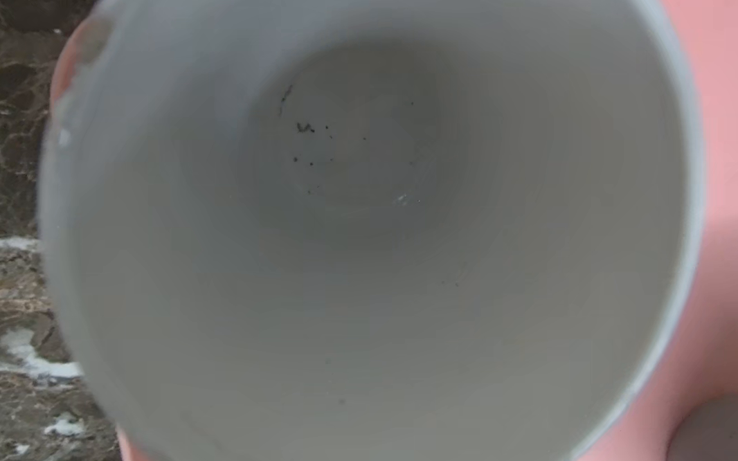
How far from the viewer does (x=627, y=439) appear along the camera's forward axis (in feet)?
0.649

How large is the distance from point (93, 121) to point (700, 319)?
8.45 inches

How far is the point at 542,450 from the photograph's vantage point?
0.069 meters

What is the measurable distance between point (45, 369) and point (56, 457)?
32 millimetres

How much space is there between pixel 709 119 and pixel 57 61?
0.747ft

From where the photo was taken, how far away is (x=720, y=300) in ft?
0.605

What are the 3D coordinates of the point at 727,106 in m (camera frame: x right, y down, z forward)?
(0.133, -0.043, 0.163)

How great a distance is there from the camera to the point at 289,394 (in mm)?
83

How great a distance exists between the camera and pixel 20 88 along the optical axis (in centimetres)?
14.9

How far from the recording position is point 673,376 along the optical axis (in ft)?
0.630

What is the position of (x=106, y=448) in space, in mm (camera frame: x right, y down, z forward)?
(-95, 72, 185)

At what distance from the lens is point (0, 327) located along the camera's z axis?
17.0cm

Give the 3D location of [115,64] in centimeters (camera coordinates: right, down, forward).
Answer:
(-2.9, -1.8, 5.2)

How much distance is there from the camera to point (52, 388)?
0.178 m

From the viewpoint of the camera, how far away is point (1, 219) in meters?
0.160
